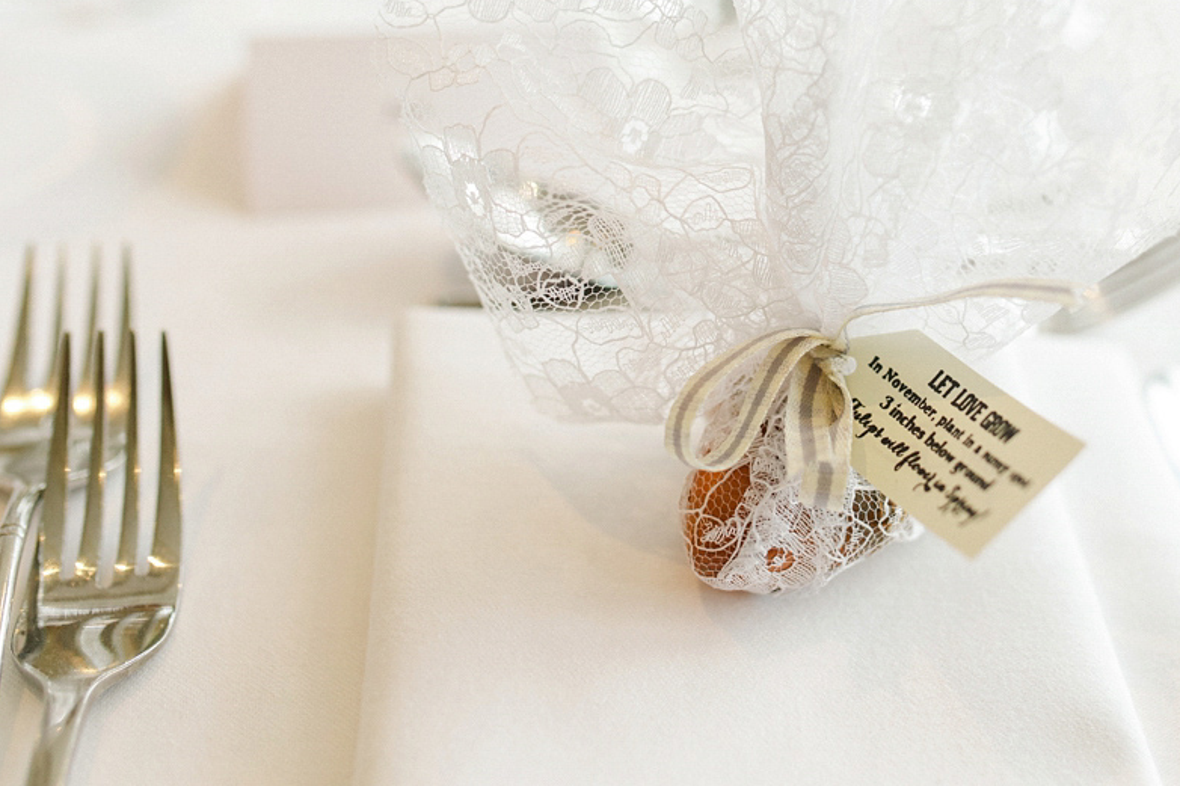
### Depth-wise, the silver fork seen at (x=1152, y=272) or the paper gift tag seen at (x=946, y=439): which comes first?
Looks like the paper gift tag.

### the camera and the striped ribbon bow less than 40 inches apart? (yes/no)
Yes.

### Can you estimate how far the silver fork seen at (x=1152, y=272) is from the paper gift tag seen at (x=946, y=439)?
About 6.4 inches, straight-line.

